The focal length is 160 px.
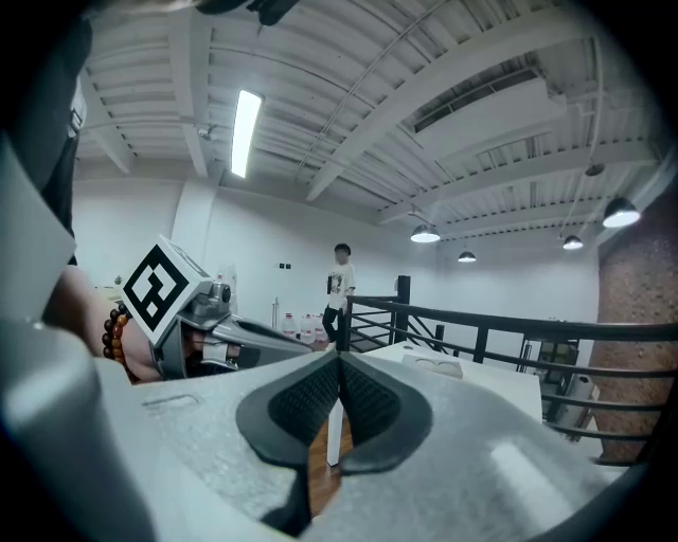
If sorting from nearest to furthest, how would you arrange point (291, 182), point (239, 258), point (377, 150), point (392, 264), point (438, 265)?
1. point (377, 150)
2. point (239, 258)
3. point (291, 182)
4. point (392, 264)
5. point (438, 265)

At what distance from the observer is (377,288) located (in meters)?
4.163

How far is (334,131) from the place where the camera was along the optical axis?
1717mm

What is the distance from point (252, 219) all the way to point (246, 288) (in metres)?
1.234

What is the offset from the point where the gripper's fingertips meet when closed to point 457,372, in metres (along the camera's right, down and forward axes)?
(0.450, 0.318, 0.361)

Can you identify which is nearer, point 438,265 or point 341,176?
point 341,176

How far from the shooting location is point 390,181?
2.770 meters

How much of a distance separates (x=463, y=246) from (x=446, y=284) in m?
1.700

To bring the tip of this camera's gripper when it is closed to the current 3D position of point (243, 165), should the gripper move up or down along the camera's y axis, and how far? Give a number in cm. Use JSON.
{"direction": "up", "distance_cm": 135.1}

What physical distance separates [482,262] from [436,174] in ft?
14.799

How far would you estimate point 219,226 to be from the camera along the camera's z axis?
2310mm

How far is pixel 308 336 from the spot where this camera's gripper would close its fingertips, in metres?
3.046

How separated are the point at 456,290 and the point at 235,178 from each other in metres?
7.632

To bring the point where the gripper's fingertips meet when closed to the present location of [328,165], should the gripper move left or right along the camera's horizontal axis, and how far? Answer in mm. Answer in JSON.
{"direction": "left", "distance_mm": 155}

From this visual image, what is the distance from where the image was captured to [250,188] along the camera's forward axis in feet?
8.304

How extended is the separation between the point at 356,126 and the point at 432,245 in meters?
5.628

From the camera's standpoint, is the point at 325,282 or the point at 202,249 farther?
the point at 325,282

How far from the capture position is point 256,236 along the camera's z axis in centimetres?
265.5

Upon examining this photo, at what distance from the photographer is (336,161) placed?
6.451ft

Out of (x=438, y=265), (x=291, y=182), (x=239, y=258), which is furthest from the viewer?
(x=438, y=265)

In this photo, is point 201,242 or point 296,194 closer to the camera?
point 201,242

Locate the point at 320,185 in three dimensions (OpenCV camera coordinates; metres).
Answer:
(-0.323, -1.508, 2.530)

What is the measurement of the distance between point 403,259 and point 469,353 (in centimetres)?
423.1

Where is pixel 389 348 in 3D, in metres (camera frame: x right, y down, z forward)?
(0.301, 0.453, 0.895)

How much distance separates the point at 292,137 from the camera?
1799mm

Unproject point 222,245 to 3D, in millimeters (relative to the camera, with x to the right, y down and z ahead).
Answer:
(-1971, -489, 2354)

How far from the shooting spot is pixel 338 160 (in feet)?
6.373
